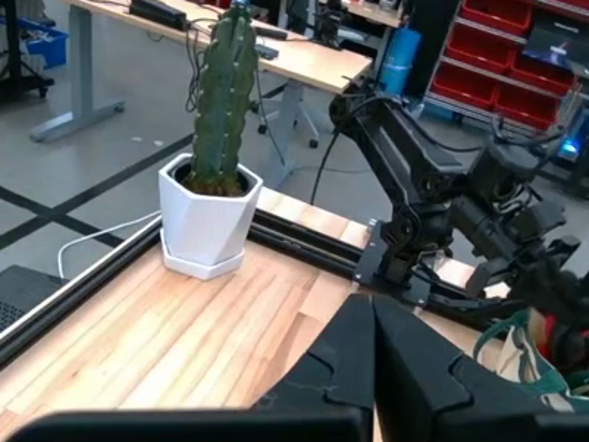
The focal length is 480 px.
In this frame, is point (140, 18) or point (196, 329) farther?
point (140, 18)

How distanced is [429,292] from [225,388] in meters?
0.378

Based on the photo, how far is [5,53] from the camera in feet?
9.018

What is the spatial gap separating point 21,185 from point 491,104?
144.04 inches

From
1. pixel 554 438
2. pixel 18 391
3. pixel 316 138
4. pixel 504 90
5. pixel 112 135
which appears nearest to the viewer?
pixel 554 438

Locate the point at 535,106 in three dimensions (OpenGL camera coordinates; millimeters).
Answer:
(2131, 1014, -4075)

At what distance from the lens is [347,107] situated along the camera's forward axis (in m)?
0.799

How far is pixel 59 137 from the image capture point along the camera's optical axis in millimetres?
2731

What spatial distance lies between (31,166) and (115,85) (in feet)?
4.171

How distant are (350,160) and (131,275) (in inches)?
104.77

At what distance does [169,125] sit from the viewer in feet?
10.321

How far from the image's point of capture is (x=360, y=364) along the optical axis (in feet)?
0.231

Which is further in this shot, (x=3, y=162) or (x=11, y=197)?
(x=3, y=162)

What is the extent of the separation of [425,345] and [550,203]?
0.548 meters

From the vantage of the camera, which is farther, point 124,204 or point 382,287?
point 124,204

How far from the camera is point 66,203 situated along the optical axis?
2.234m

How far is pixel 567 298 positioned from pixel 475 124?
13.454 ft

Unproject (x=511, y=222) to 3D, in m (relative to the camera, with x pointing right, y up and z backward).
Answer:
(0.264, -0.002, -0.557)

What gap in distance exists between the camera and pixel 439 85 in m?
4.230

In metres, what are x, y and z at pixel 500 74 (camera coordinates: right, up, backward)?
(1.764, 1.258, -3.981)

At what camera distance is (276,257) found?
794 millimetres

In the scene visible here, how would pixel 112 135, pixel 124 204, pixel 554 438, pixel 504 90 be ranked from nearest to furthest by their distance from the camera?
1. pixel 554 438
2. pixel 124 204
3. pixel 112 135
4. pixel 504 90

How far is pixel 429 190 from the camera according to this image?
2.145 ft
